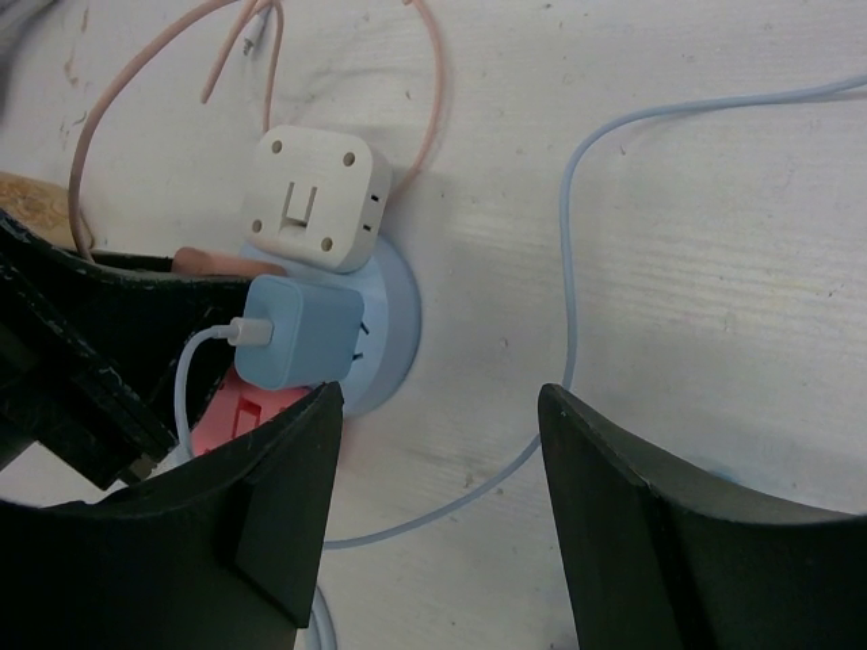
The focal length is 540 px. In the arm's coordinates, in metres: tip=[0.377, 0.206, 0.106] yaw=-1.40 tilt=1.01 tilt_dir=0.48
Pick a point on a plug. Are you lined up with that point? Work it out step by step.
Plug: pixel (312, 339)
Spot straight below the gripper: (532, 387)
Error right in the picture ≈ -0.065 m
Error up in the picture ≈ 0.019 m
Picture right, in the arm's axes = (cos(yaw), sin(yaw)) = (cos(-1.40), sin(-1.40)) = (0.170, -0.985)
Picture up, in the arm's axes = (-sin(yaw), cos(yaw)) = (0.985, 0.170)
Move = error right × picture right + error up × picture up = -0.065 × (0.170, -0.985) + 0.019 × (0.985, 0.170) = (0.008, 0.067) m
New position = tip + move = (0.377, 0.206) + (0.008, 0.067) = (0.385, 0.273) m
Length of the move = √(0.008² + 0.067²) = 0.067 m
Lined up (within 0.02 m)? 0.067 ≥ 0.02, so no
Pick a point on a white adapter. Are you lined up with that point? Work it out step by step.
White adapter: pixel (320, 183)
Spot straight below the gripper: (532, 387)
Error right in the picture ≈ -0.074 m
Error up in the picture ≈ 0.086 m
Picture right, in the arm's axes = (cos(yaw), sin(yaw)) = (cos(-1.40), sin(-1.40)) = (0.170, -0.985)
Picture up, in the arm's axes = (-sin(yaw), cos(yaw)) = (0.985, 0.170)
Move = error right × picture right + error up × picture up = -0.074 × (0.170, -0.985) + 0.086 × (0.985, 0.170) = (0.072, 0.088) m
New position = tip + move = (0.377, 0.206) + (0.072, 0.088) = (0.449, 0.294) m
Length of the move = √(0.072² + 0.088²) = 0.114 m
Lined up (within 0.02 m)? 0.114 ≥ 0.02, so no
